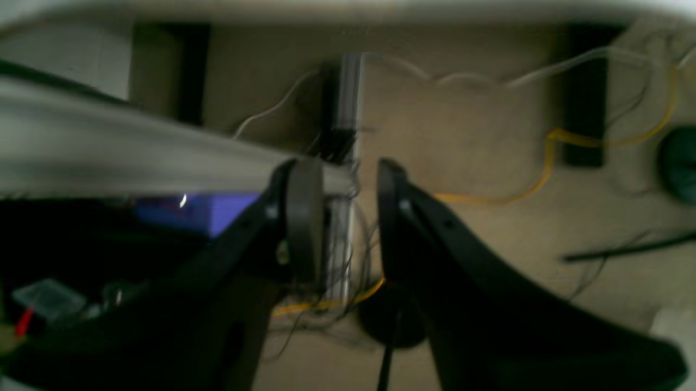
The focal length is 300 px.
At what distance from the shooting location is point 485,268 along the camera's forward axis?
2.52 inches

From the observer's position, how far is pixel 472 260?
0.066 m
